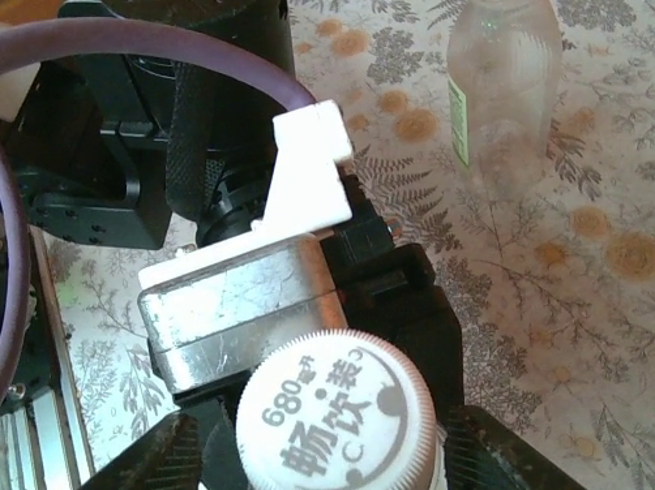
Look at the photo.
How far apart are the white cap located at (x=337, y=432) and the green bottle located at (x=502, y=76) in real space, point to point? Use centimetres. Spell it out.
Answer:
thirty centimetres
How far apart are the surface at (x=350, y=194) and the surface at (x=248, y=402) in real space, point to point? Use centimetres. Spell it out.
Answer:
six centimetres
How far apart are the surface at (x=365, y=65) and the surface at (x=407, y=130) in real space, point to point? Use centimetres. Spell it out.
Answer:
ten centimetres
